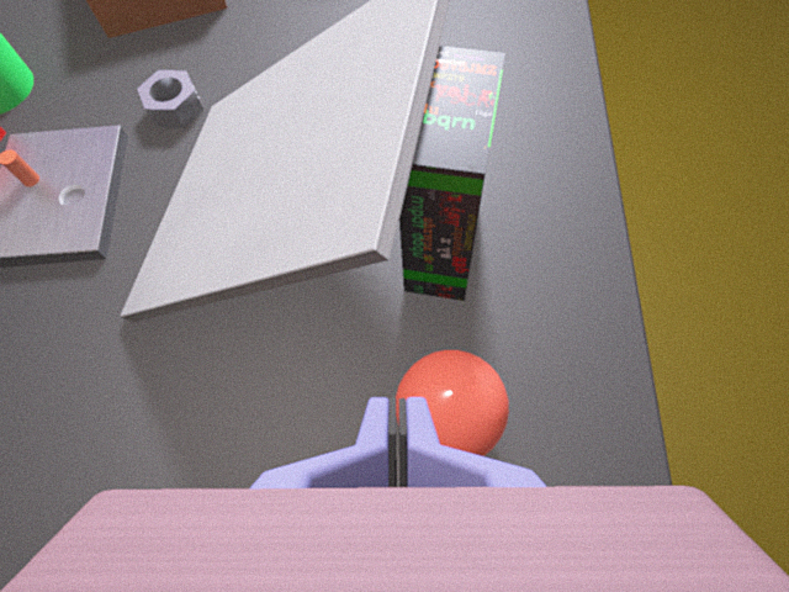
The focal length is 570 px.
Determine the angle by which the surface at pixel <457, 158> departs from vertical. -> 90°
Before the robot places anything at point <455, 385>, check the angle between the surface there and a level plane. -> 7°
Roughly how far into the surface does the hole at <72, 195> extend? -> 0.4 cm
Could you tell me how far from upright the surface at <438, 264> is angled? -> 0°
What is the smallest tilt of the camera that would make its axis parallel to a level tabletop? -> 65°
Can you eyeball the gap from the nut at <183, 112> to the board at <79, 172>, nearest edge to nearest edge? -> 1.8 cm
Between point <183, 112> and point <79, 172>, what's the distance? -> 7.1 cm
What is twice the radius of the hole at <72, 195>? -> 1.5 cm
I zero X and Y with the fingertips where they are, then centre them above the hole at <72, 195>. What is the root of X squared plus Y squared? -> 25.0 cm
